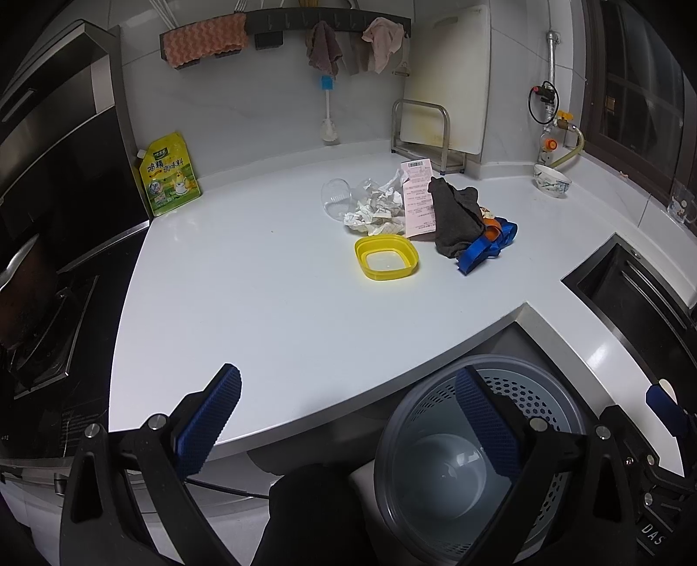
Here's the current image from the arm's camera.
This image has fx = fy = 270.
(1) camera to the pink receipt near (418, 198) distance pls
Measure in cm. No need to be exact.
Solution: 39 cm
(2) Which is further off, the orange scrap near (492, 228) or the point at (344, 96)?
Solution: the point at (344, 96)
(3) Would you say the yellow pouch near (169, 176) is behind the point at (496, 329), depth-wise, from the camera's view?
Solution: yes
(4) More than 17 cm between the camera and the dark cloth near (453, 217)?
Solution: yes
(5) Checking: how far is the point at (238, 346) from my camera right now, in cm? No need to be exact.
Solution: 24 cm
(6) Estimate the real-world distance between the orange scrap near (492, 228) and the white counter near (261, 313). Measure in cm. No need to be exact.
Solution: 30 cm
